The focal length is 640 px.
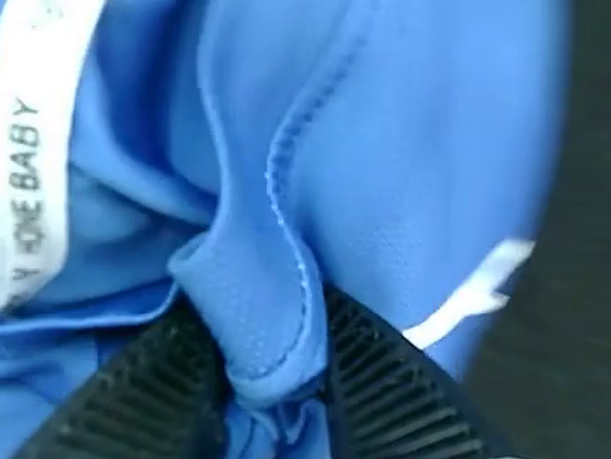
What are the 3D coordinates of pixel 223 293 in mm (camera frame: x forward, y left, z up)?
(108, 14, -11)

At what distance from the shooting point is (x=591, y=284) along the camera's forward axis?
6.27 inches

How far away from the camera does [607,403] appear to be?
16.9cm

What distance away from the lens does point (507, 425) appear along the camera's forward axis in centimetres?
17.2

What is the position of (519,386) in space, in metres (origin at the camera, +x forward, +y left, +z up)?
(0.169, -0.055, -0.040)

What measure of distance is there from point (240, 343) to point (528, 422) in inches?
3.87

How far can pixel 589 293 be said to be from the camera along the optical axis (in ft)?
0.525

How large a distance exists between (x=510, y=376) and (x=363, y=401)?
0.276 feet

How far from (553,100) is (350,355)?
0.081 m

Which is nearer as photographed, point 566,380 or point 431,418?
point 431,418

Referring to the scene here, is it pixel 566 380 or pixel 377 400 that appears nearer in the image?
pixel 377 400

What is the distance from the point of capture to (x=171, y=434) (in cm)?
9.1

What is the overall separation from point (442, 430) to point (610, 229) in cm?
8.8

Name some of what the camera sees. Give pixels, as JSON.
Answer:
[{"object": "blue shirt", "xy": [274, 146]}]

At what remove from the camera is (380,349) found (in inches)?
4.22

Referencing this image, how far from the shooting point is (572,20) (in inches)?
5.58

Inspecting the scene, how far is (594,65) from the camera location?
0.473 feet
